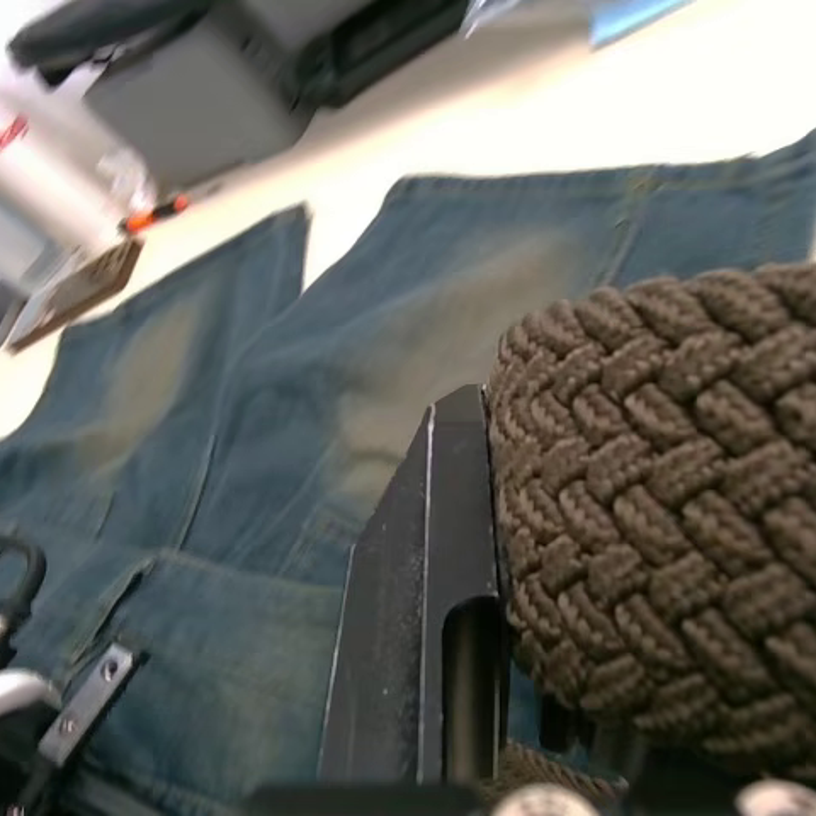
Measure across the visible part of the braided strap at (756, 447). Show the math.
Actual span: about 4.3 cm
Edges: (756, 274), (756, 769)
Apparent span = 769 - 274 = 495 px
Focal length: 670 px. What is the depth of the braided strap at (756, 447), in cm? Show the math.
Depth = focal length * actual span / apparent span = 670 * 4.3 / 495 = 5.8 cm
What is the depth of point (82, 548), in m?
0.369
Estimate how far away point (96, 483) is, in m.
0.422
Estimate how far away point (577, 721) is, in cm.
6.2
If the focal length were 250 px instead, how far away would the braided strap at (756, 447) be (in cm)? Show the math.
Depth = focal length * actual span / apparent span = 250 * 4.3 / 495 = 2.2 cm
